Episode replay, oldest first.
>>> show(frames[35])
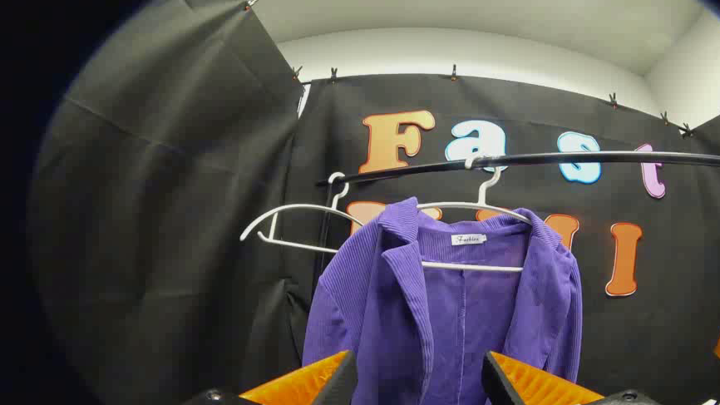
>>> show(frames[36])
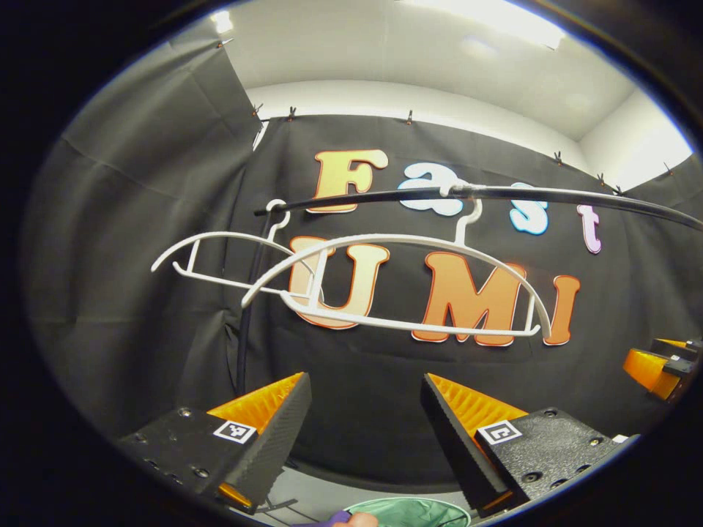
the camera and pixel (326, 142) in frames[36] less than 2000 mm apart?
yes
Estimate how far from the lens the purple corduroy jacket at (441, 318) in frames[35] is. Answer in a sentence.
The estimated depth of the purple corduroy jacket at (441, 318) in frames[35] from the camera is 317 mm.
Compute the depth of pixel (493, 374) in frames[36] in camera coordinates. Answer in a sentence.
Measured from the camera, pixel (493, 374) in frames[36] is 533 mm away.
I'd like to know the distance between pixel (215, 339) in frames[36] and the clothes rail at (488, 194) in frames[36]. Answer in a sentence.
The estimated distance from the clothes rail at (488, 194) in frames[36] to pixel (215, 339) in frames[36] is 872 mm.
